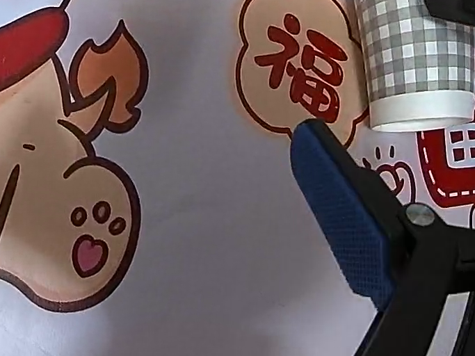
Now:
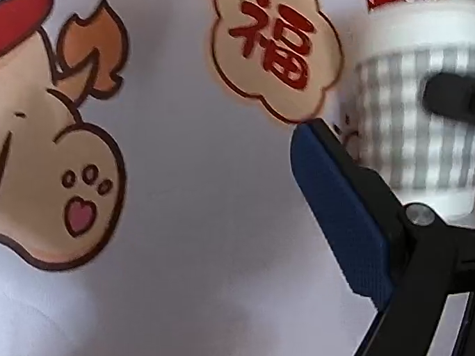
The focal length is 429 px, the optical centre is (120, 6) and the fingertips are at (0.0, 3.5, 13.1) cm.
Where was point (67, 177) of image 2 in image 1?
[77, 214]
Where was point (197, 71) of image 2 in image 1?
[220, 103]
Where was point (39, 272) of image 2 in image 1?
[44, 312]
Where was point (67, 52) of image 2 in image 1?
[81, 81]
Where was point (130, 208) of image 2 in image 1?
[143, 248]
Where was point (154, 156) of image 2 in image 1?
[172, 194]
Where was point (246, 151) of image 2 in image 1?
[270, 189]
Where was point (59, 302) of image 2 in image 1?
[63, 341]
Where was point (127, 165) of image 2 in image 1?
[141, 203]
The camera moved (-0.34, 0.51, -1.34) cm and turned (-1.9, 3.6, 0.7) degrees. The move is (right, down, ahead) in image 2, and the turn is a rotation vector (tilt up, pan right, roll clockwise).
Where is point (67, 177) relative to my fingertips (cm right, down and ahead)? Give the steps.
Same point in image 1: (77, 214)
Lens distortion: too large to triangulate
Estimated depth: about 16.8 cm
Right of the camera: about -2.2 cm
Down from the camera: about 7.1 cm
Offset = (right, down, depth) - fingertips = (-2.2, 7.1, 16.8) - (0.0, 3.5, 13.1) = (-2.2, 3.6, 3.7) cm
Between the fingers? no
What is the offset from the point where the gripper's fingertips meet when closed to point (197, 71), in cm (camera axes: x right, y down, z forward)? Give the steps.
Same point in image 1: (220, 103)
Lens distortion: too large to triangulate
Estimated depth: about 19.8 cm
Right of the camera = (x - centre x) * depth / focal length = (197 - 120) * 19.8 / 429 = 3.6 cm
Down from the camera = (y - centre y) * depth / focal length = (71 - 6) * 19.8 / 429 = 3.0 cm
Offset = (right, down, depth) - fingertips = (3.6, 3.0, 19.8) - (0.0, 3.5, 13.1) = (3.6, -0.5, 6.7) cm
Between the fingers? no
